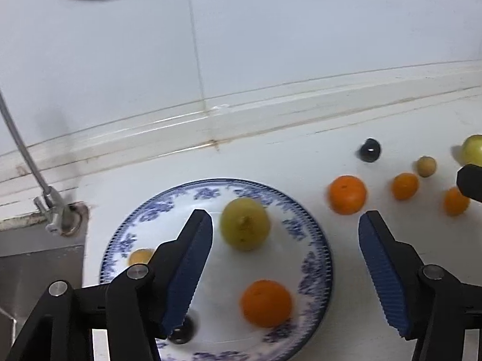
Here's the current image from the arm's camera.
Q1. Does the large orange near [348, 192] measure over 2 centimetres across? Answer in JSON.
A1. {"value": true}

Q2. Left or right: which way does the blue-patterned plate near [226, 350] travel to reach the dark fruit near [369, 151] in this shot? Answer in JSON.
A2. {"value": "right"}

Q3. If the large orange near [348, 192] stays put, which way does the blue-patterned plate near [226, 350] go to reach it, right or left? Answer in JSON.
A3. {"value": "right"}

